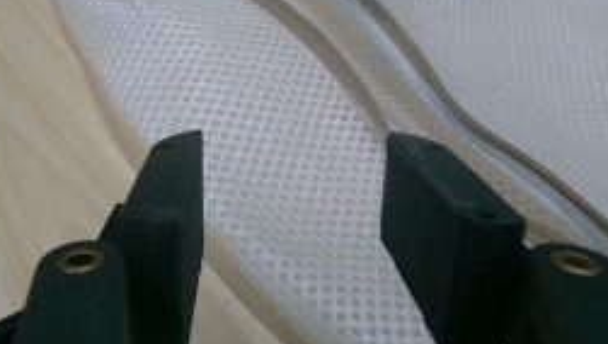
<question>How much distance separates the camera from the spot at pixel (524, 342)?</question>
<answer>That's 3in.</answer>
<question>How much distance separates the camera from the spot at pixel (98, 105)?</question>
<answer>That's 7in.</answer>
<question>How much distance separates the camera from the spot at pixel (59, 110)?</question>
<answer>That's 7in.</answer>
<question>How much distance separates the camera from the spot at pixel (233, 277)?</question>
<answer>That's 6in.</answer>
